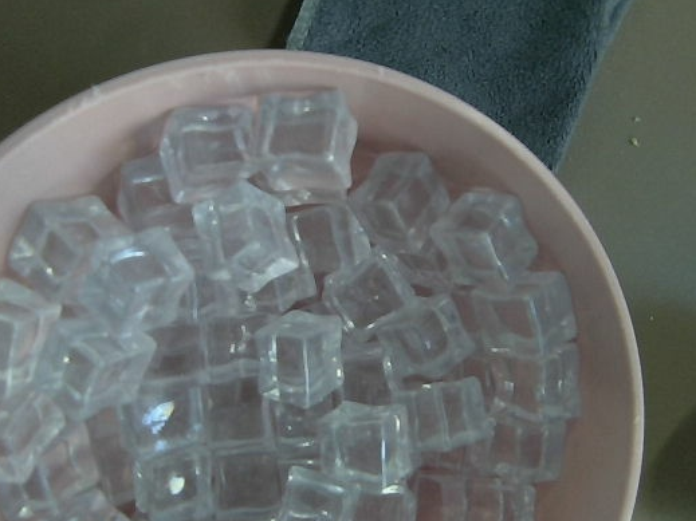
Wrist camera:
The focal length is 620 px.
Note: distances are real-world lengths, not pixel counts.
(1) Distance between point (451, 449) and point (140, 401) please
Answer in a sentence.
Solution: My estimate is 0.102 m.
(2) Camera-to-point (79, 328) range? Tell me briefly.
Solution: 0.175 m, roughly.
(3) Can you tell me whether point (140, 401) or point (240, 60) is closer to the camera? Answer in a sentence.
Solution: It looks like point (240, 60) is nearer.
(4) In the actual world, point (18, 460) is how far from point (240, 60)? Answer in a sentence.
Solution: That's roughly 0.123 m.
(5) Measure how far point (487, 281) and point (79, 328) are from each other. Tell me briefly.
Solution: Roughly 0.120 m.
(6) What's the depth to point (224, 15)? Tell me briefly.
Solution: Depth: 0.245 m.
